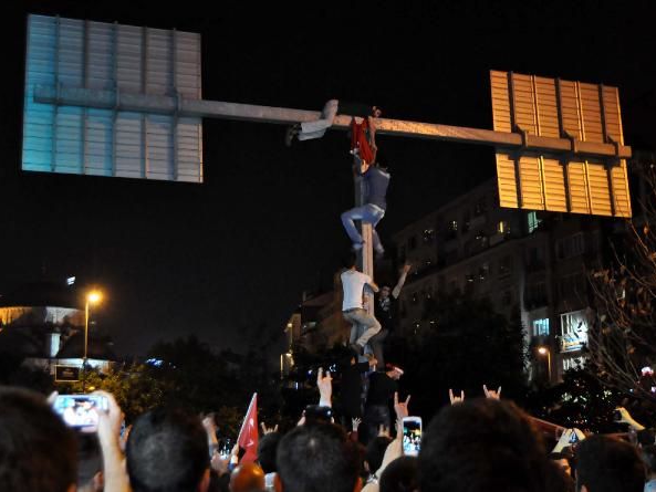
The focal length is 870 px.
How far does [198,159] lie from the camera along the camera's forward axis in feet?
50.9

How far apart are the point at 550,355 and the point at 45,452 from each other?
7029 centimetres

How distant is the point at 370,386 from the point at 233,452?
3634 millimetres

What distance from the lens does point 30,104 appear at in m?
14.8

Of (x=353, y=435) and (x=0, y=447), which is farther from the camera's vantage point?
(x=353, y=435)

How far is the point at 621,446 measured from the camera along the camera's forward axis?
16.5 ft

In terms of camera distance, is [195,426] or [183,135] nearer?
[195,426]

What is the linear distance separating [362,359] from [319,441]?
9.28m

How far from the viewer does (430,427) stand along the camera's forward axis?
9.94ft

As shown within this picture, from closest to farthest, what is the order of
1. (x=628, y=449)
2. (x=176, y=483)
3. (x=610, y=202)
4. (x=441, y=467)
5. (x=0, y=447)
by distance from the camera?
(x=0, y=447) < (x=441, y=467) < (x=176, y=483) < (x=628, y=449) < (x=610, y=202)

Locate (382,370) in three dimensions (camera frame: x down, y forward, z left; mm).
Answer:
(2004, 13953, -869)

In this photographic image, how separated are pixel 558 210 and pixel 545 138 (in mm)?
1443

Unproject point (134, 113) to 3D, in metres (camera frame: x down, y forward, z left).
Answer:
(-2.32, 15.21, 3.38)

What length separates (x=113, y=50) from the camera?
1546 centimetres

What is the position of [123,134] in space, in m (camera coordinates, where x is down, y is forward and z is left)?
(-1.93, 15.06, 3.54)

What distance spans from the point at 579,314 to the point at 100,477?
64.5m

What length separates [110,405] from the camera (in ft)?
15.0

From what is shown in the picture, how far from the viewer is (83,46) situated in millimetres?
15339

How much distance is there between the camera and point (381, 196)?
1430cm

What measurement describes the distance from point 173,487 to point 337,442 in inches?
40.4

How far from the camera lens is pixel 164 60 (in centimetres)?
1574

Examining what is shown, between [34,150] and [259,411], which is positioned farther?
[259,411]

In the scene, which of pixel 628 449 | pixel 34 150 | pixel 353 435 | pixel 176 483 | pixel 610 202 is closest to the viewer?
pixel 176 483
